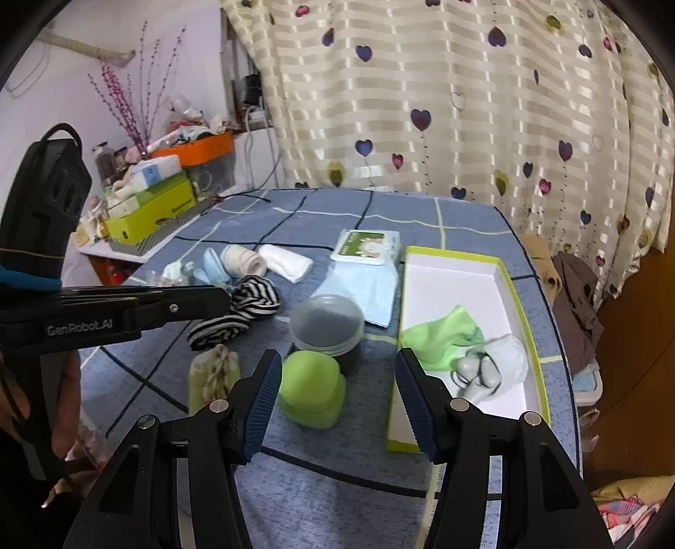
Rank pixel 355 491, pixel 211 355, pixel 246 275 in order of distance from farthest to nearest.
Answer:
1. pixel 246 275
2. pixel 211 355
3. pixel 355 491

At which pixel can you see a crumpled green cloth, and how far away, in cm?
[439,337], 21.8 cm

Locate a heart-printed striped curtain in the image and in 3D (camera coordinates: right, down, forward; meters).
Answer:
(463, 105), at (0.317, -0.433, 0.499)

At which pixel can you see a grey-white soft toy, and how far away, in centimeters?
[494, 372], 18.9 centimeters

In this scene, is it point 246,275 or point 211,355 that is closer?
point 211,355

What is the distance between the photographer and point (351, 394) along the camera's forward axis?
0.767 ft

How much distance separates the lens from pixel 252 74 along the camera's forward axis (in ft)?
2.260

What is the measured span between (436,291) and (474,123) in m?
0.513

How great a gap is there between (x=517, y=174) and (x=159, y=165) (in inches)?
38.78

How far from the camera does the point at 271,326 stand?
313 mm

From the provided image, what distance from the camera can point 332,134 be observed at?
64.1 cm

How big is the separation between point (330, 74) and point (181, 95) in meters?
0.520

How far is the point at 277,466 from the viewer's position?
17.6 centimetres

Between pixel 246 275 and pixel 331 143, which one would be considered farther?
pixel 331 143

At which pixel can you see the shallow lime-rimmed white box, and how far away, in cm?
(485, 296), 32.9 cm

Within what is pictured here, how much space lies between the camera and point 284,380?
19.0cm

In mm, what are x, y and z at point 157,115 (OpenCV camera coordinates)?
(-682, -620, 675)

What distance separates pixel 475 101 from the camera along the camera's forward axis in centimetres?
49.0

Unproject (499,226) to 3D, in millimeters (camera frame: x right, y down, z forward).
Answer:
(355, -109, 484)

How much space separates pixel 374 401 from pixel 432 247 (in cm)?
30.0

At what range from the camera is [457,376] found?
224 mm

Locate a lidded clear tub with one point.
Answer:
(326, 323)
